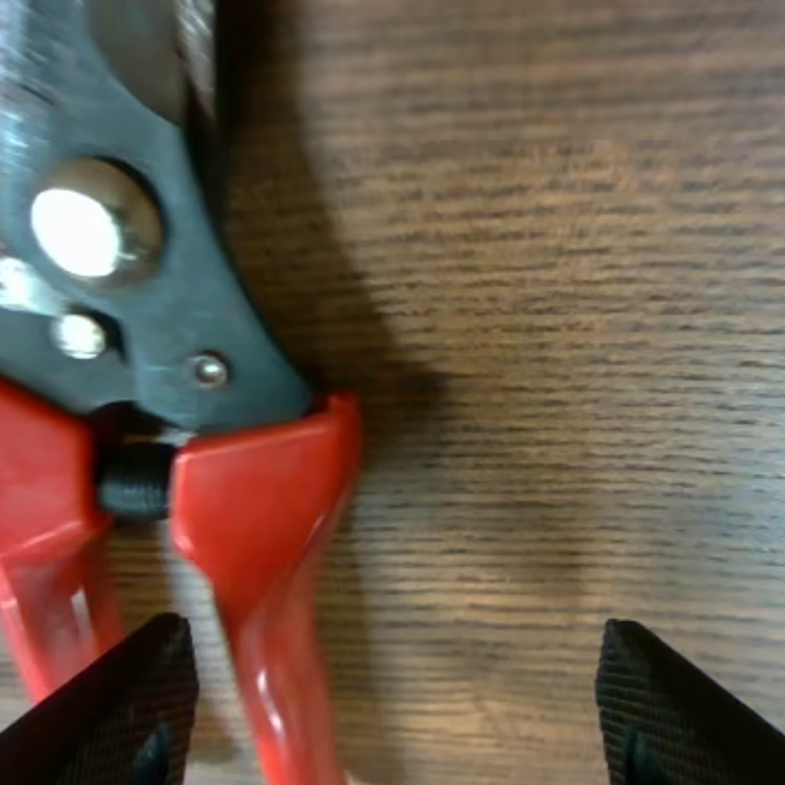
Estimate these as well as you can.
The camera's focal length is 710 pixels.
Query: Figure out whether the red-handled pliers at x=130, y=407 lies left or right of the hand.
Result: left
Query: Figure out whether the red pruner handle at x=18, y=444 lies left or right of the hand.
Result: left
Query: Project the fingertip-to-red-handled pliers at x=130, y=407 vector onto the approach axis: how long is it, in centimetres?
Result: 0.7 cm
